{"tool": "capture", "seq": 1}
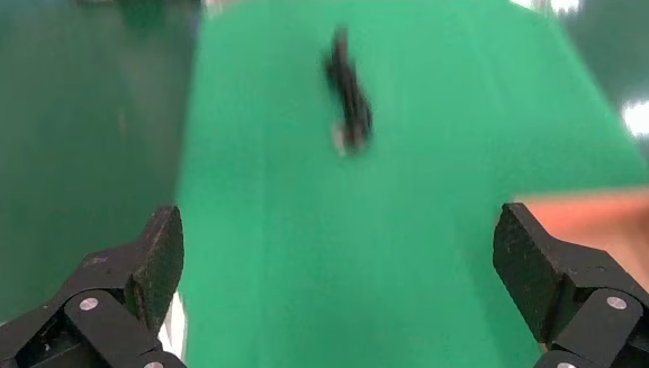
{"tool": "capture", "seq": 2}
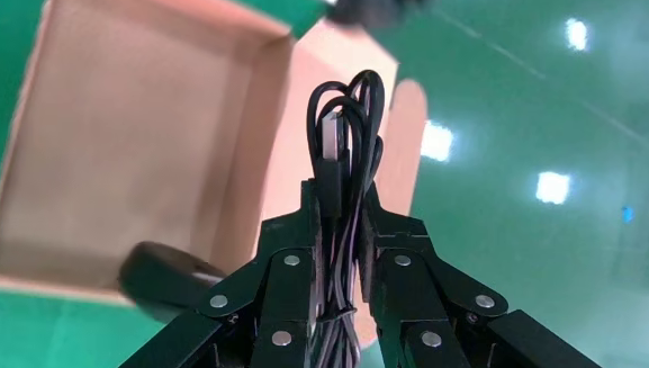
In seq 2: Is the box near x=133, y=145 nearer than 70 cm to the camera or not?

yes

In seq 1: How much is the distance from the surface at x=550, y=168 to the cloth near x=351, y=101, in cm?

I get 26.8 cm.

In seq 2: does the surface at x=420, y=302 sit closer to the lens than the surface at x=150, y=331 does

yes

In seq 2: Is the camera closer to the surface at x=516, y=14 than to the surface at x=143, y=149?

no

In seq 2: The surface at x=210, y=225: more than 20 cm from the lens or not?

yes

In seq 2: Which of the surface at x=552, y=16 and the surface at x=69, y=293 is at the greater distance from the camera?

I'd go with the surface at x=552, y=16.

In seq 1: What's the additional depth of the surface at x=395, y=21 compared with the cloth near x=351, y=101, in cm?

Looks like 14.4 cm.

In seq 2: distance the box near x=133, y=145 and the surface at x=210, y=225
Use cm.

Straight line: 9.1 cm.

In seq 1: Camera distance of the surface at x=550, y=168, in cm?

That's 61.9 cm.

